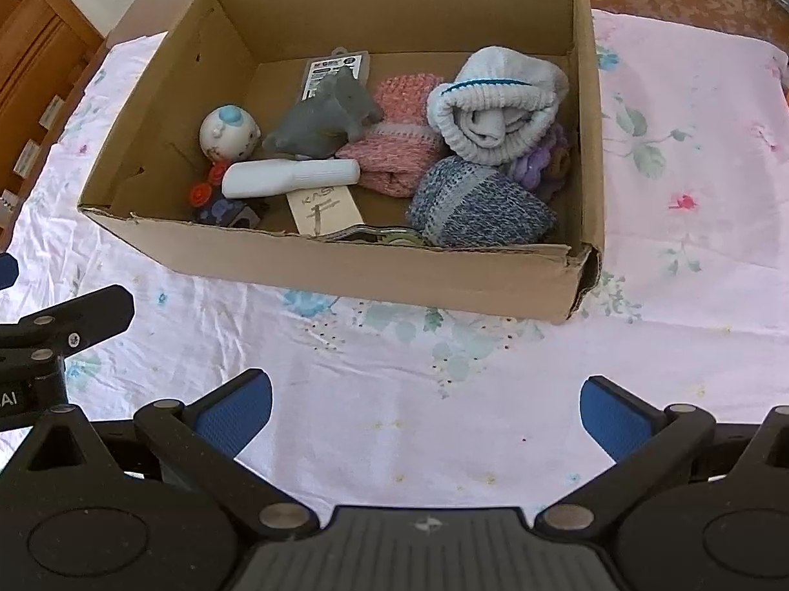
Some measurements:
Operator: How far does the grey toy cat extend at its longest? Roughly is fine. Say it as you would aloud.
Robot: seven centimetres
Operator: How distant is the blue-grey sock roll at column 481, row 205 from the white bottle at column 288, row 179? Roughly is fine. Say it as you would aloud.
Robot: twelve centimetres
